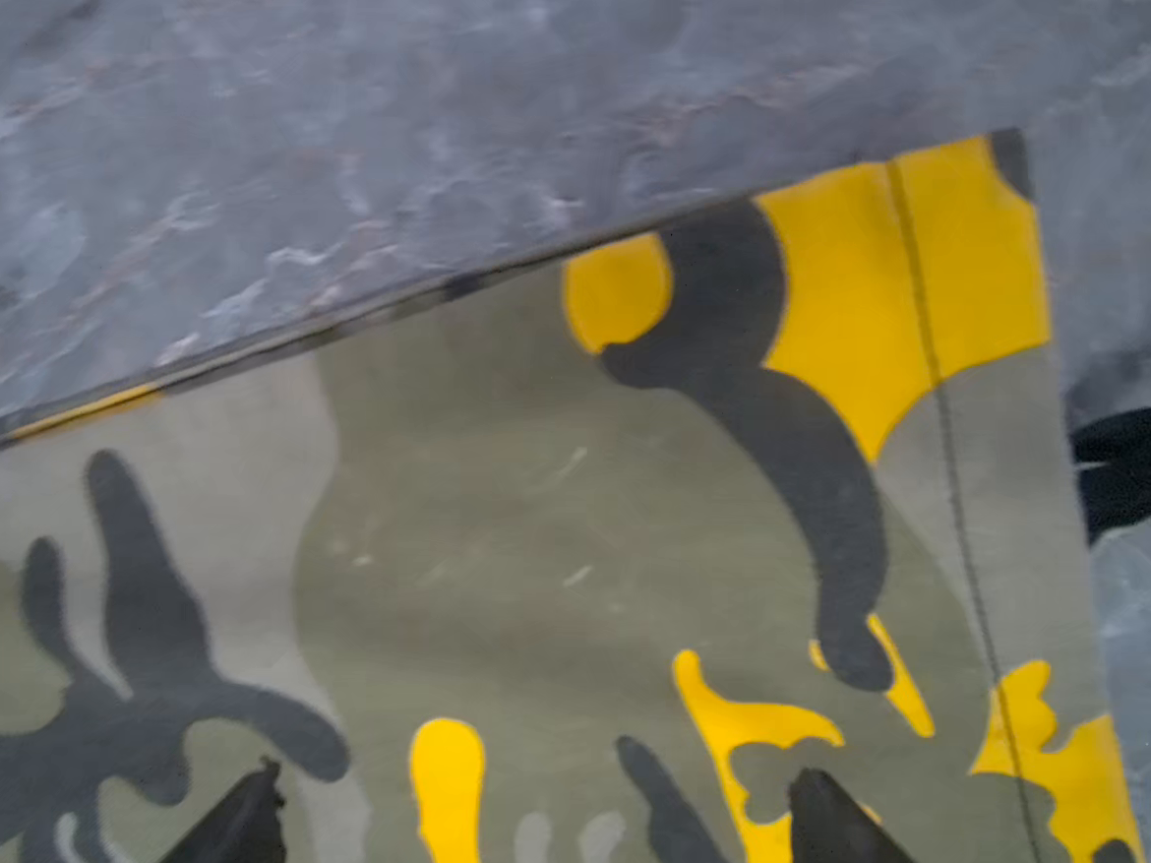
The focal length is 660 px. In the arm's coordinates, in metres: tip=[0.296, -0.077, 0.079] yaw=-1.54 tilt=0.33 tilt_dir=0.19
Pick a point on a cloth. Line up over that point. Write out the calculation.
Cloth: pixel (625, 534)
Going straight down, the gripper lands at: (540, 613)
Error right in the picture ≈ 0.020 m
Error up in the picture ≈ 0.018 m
Picture right, in the arm's axes = (cos(yaw), sin(yaw)) = (cos(-1.54), sin(-1.54)) = (0.031, -1.000)
Picture up, in the arm's axes = (-sin(yaw), cos(yaw)) = (1.000, 0.031)
Move = error right × picture right + error up × picture up = 0.020 × (0.031, -1.000) + 0.018 × (1.000, 0.031) = (0.019, -0.019) m
Target = tip + move = (0.296, -0.077) + (0.019, -0.019) = (0.315, -0.096) m
Distance to move = √(0.019² + (-0.019)²) = 0.027 m
Lined up before moving (within 0.02 m)? 0.027 ≥ 0.02, so no
